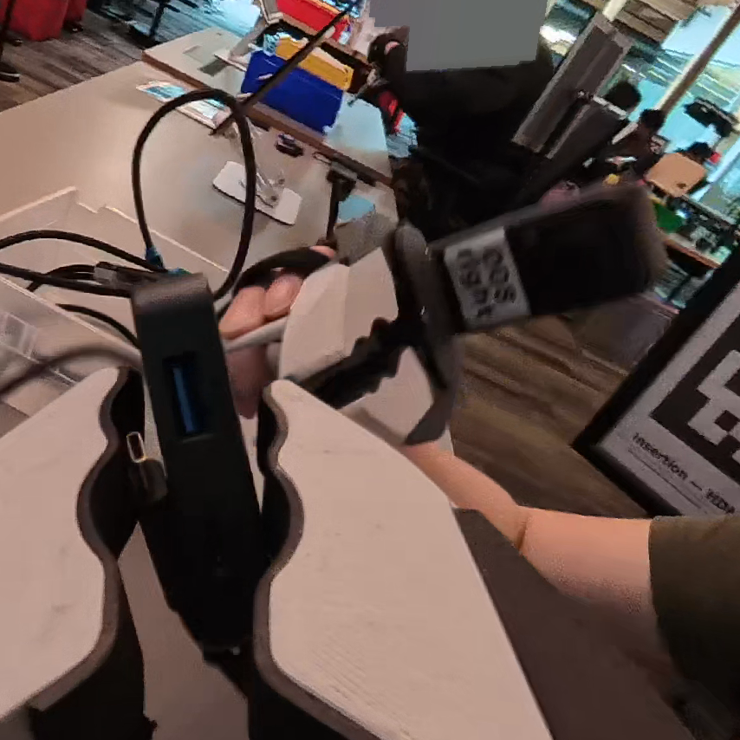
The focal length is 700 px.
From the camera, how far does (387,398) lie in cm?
24.2

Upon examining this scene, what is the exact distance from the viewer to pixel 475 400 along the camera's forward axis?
3018mm

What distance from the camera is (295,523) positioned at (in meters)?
0.09

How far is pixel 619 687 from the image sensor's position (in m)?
0.08

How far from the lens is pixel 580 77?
193.0cm

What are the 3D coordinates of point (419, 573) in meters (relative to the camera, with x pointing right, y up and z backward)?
(0.005, -0.025, -0.085)

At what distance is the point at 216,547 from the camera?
116 millimetres

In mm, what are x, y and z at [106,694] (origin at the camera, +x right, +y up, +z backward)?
(-27, -33, -64)

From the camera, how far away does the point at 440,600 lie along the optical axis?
3.23 inches

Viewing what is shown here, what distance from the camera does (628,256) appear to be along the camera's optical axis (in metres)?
0.29

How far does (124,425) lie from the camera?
0.11 m
